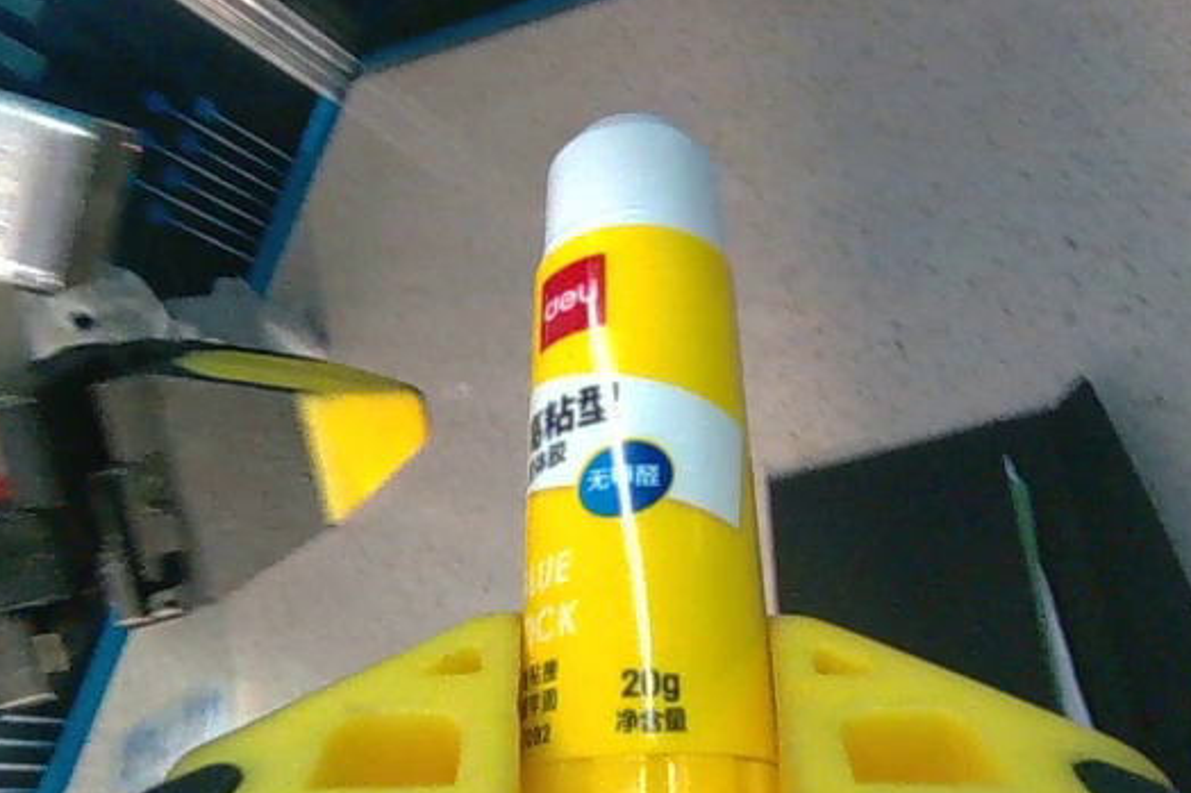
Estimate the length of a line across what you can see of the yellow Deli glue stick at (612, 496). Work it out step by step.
Actual span ≈ 2.2 cm
Endpoints: (528, 499), (750, 492)
Apparent span = √((750 - 528)² + (499 - 492)²) = 222 px
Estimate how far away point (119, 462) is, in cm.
20.9
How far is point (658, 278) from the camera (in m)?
0.098
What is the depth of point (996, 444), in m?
0.346
